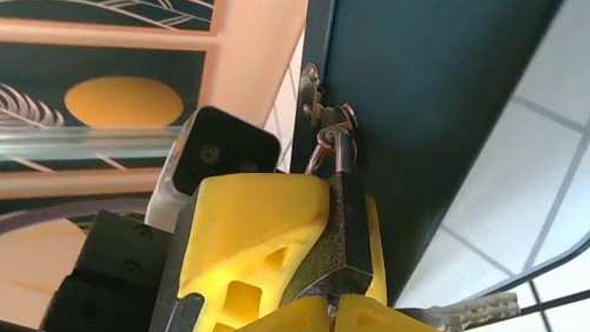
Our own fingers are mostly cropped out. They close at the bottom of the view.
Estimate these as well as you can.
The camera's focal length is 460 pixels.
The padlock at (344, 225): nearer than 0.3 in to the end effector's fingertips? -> No
